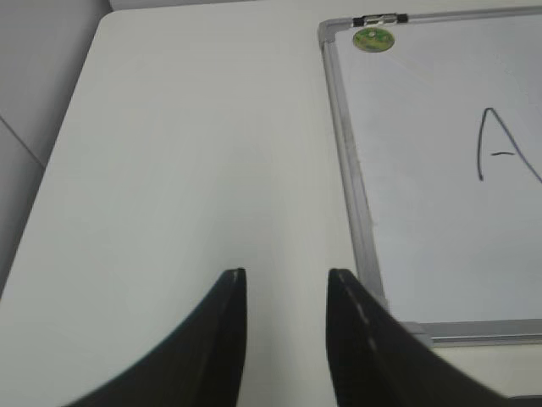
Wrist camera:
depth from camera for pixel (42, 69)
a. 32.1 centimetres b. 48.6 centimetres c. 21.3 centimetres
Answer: b.
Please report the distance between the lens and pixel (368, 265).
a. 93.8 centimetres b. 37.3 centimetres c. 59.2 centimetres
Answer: b.
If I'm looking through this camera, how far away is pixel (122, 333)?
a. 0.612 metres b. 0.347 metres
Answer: b.
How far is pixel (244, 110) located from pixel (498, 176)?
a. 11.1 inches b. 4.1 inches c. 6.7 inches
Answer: a.
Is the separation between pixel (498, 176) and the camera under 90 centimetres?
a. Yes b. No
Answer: a.
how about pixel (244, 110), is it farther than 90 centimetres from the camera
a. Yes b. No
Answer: b.
